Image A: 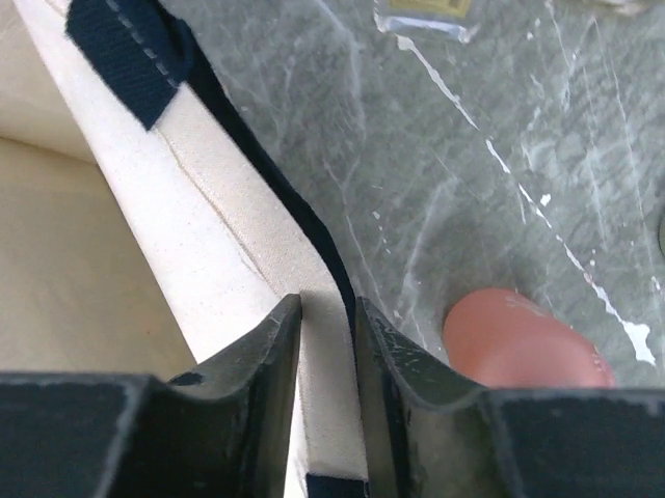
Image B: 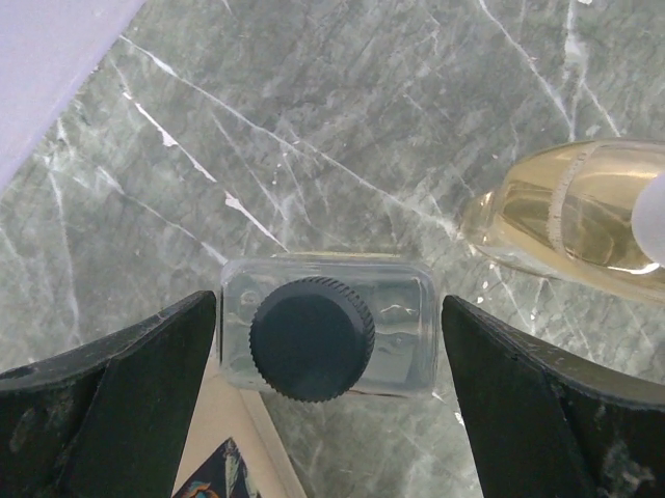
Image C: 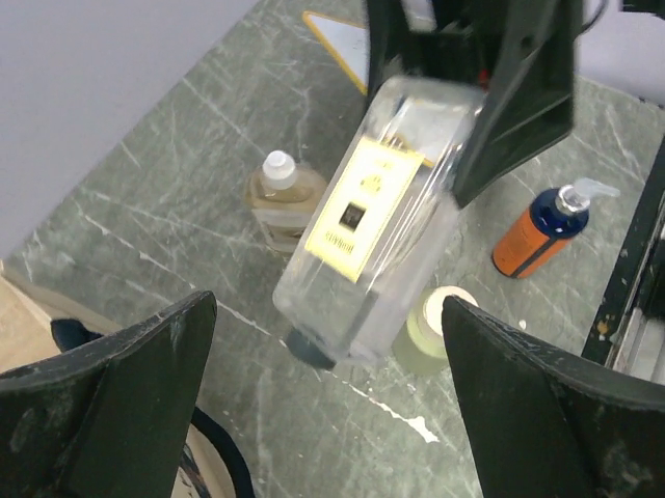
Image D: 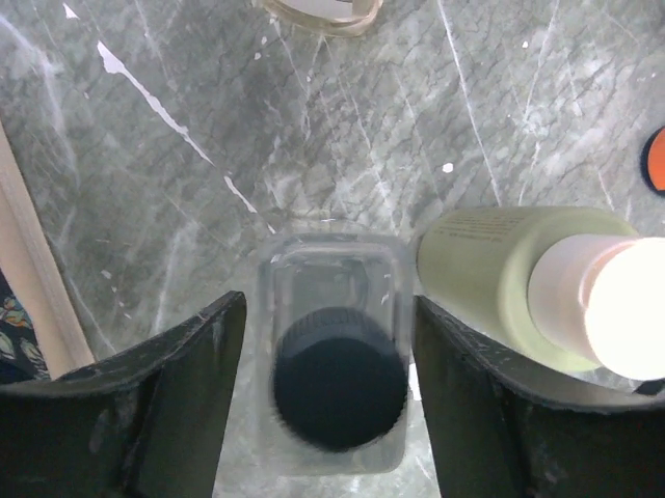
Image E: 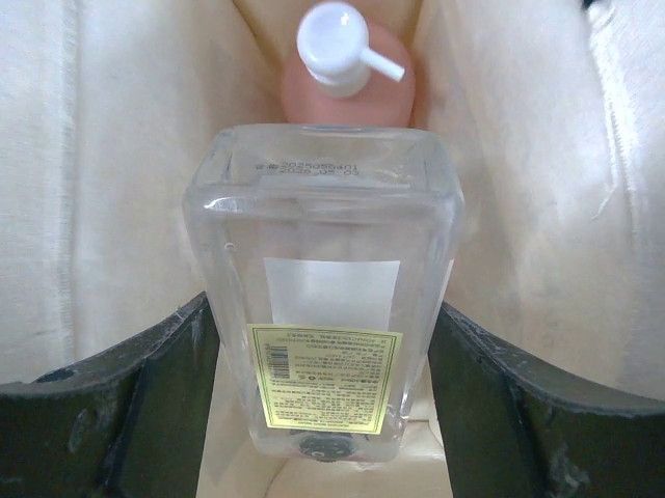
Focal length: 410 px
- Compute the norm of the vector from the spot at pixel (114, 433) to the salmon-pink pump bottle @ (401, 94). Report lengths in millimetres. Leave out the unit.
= 199
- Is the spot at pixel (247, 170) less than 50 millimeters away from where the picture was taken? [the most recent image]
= no
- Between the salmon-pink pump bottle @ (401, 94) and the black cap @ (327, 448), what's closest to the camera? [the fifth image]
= black cap
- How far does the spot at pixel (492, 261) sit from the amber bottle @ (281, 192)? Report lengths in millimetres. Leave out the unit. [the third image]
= 299
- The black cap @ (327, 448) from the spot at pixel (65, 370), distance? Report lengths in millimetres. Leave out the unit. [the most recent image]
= 112
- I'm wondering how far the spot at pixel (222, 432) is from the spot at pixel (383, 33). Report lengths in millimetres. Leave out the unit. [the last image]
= 225
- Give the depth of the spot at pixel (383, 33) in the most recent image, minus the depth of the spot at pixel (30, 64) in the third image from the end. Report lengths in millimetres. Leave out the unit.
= -263
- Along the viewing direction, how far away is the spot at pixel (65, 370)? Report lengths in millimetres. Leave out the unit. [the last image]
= 79
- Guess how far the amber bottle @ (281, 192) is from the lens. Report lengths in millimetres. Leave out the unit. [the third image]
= 396
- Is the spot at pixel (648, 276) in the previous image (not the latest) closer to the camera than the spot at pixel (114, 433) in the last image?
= no
